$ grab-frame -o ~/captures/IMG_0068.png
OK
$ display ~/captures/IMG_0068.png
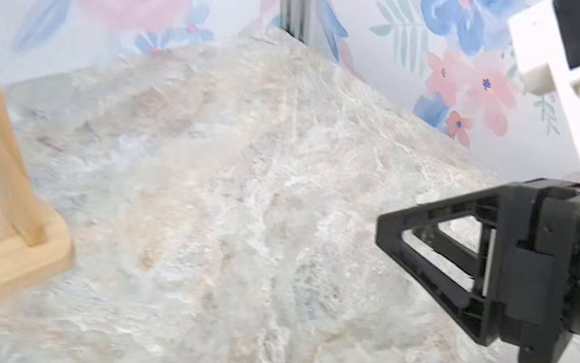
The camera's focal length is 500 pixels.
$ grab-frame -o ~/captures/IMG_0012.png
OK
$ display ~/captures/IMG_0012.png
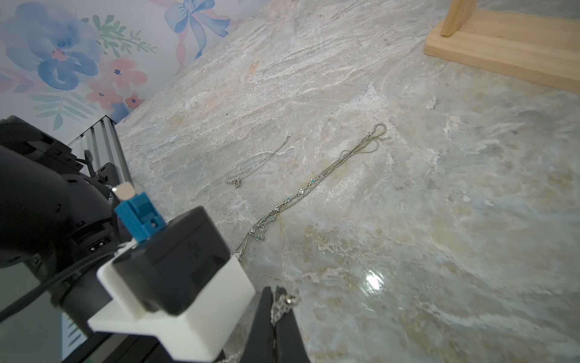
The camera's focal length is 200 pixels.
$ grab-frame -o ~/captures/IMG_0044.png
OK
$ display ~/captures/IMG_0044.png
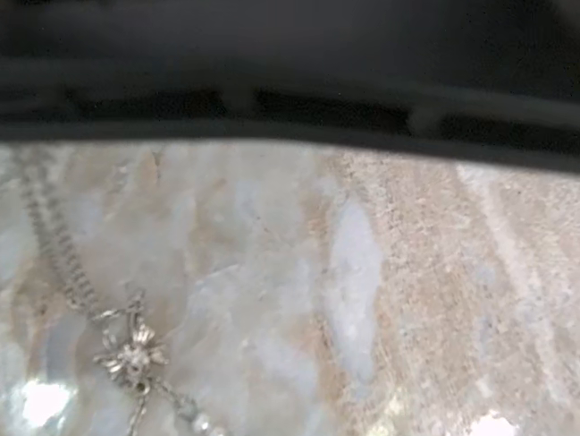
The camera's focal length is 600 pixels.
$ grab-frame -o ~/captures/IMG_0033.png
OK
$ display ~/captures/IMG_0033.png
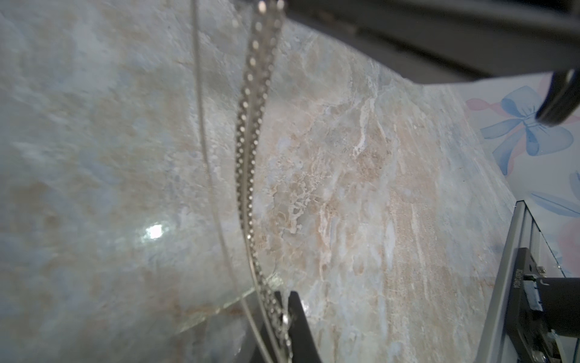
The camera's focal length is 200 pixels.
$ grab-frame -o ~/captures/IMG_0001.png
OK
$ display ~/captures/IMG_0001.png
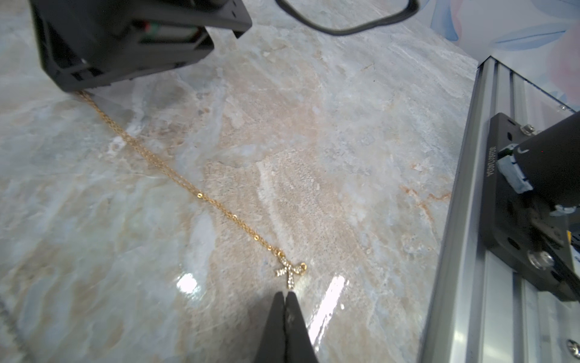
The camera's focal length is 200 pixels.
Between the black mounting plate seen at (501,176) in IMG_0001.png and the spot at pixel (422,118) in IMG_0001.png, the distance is eighty-four millimetres.
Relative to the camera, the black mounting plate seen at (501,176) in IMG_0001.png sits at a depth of one hundred eighty-six millimetres.
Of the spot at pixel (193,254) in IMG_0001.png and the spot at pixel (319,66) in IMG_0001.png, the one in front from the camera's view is the spot at pixel (193,254) in IMG_0001.png.
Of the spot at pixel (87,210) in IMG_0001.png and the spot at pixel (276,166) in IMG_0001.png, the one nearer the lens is the spot at pixel (87,210) in IMG_0001.png.
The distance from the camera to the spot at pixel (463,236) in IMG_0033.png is two hundred thirty-seven millimetres.
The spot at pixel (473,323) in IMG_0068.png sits two hundred eight millimetres from the camera.
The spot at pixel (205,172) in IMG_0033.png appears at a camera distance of one hundred millimetres.
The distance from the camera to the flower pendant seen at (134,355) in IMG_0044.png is one hundred nineteen millimetres.
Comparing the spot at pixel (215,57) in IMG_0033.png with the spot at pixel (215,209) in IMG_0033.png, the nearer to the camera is the spot at pixel (215,209) in IMG_0033.png.
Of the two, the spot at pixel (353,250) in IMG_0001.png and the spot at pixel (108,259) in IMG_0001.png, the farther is the spot at pixel (353,250) in IMG_0001.png.
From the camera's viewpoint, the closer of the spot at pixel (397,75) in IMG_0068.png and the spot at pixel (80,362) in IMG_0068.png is the spot at pixel (80,362) in IMG_0068.png.
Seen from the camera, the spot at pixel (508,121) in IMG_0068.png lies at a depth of six hundred millimetres.
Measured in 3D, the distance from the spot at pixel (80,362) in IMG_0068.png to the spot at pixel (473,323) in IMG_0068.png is two hundred sixty-nine millimetres.
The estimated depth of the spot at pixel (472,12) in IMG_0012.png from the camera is two hundred seventy-eight millimetres.
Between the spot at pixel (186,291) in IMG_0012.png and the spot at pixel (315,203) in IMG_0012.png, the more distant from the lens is the spot at pixel (315,203) in IMG_0012.png.
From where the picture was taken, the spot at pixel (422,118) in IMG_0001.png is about two hundred fourteen millimetres away.
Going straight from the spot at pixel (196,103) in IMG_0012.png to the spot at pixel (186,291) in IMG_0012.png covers four hundred twenty-eight millimetres.
